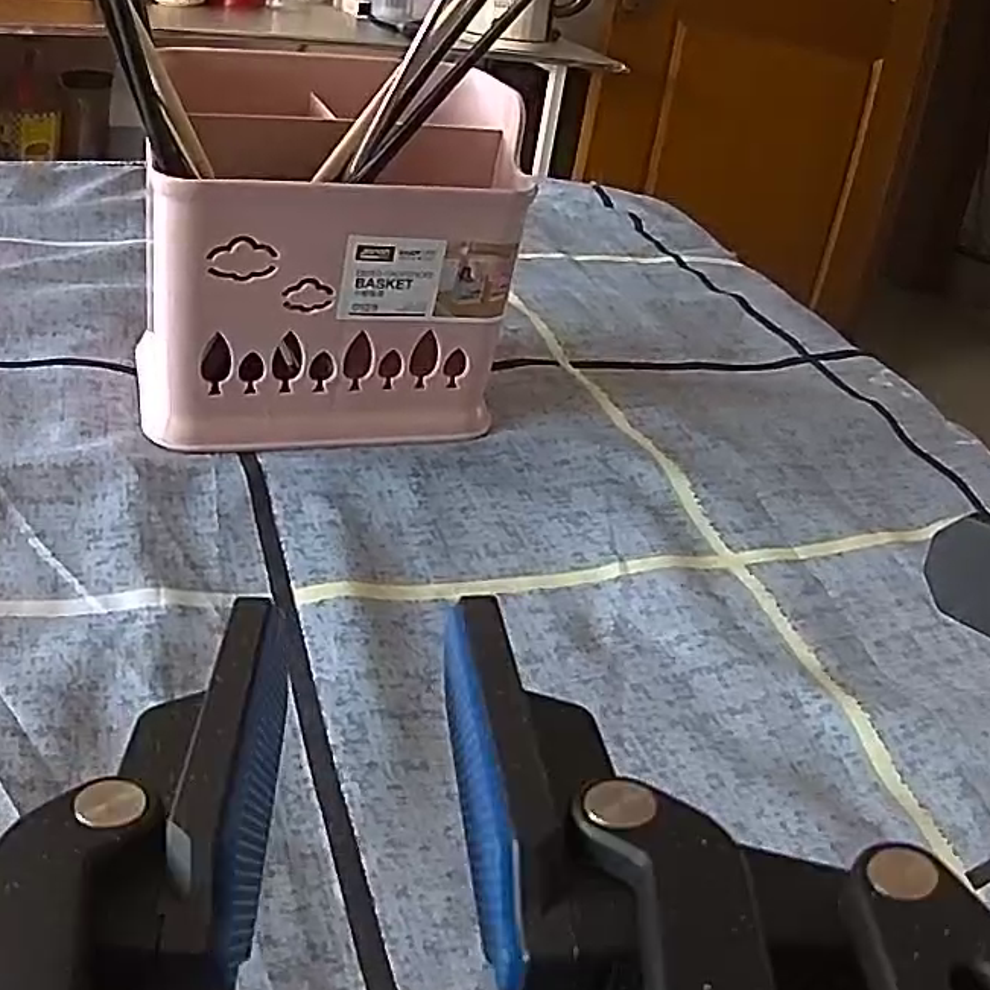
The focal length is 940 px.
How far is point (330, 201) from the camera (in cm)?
32.9
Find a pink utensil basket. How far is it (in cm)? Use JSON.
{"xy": [304, 310], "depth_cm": 35.1}
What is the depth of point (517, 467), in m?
0.375
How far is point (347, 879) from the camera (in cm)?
20.5
